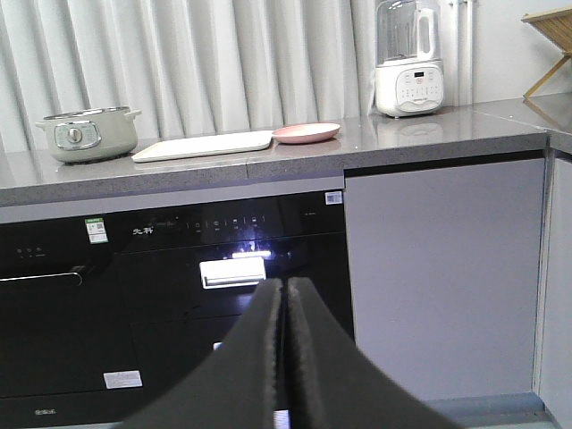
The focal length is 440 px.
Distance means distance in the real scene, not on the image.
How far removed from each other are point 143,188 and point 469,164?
77.7cm

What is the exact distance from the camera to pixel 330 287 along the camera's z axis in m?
1.159

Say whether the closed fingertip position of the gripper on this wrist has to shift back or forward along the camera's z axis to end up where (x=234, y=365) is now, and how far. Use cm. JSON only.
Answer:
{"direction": "back", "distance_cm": 4.4}

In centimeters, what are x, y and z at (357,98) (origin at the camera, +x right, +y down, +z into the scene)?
(27.0, -38.0, 165.0)

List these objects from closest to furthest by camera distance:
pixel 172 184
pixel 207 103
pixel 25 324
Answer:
pixel 172 184 → pixel 25 324 → pixel 207 103

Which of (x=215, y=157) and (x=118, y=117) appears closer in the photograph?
(x=215, y=157)

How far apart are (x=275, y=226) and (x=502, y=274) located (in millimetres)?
582

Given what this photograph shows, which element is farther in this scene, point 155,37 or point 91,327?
point 155,37

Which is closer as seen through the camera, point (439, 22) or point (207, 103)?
point (439, 22)

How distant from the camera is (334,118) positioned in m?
1.676

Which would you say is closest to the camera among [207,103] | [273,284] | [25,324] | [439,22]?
[273,284]

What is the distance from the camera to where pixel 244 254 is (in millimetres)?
1129

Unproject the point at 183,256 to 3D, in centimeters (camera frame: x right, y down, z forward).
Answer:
(-26.2, 14.3, 113.9)

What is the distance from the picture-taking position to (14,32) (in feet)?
5.180

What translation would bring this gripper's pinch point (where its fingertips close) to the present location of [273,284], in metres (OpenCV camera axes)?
(-0.003, -0.008, -0.007)

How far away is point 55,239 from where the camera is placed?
1119 mm

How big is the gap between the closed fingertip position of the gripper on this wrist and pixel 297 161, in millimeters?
939

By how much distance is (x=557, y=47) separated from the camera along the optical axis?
153.9 centimetres

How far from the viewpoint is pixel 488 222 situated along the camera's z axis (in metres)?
1.076

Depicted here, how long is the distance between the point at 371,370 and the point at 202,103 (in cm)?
169.3

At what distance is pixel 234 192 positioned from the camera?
1.082 meters

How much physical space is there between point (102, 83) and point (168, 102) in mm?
252

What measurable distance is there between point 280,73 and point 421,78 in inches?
20.61

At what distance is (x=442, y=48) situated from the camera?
1.538 m

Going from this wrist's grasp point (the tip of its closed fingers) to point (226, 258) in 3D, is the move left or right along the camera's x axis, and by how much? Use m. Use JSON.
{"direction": "left", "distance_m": 0.151}

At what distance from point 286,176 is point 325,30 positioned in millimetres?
744

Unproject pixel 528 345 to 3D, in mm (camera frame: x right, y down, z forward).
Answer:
(646, 385, 1185)
